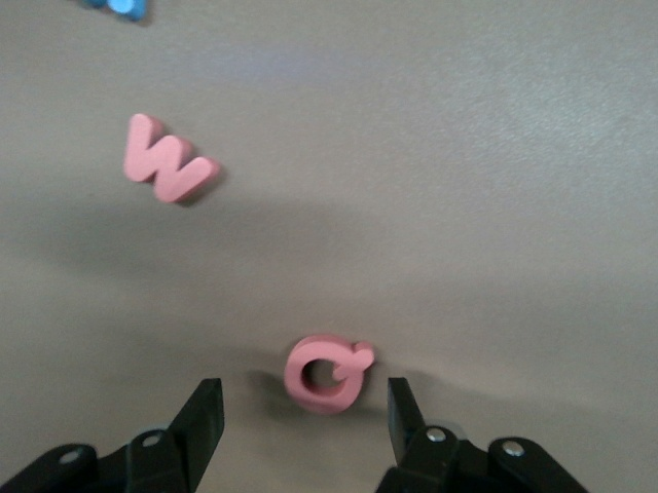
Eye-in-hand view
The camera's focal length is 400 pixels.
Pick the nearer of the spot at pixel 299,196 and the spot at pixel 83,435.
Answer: The spot at pixel 299,196
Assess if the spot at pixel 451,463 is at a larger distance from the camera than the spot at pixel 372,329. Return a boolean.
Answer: False
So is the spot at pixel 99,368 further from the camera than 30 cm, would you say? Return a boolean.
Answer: False
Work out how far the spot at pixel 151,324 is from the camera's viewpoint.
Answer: 17.2 cm
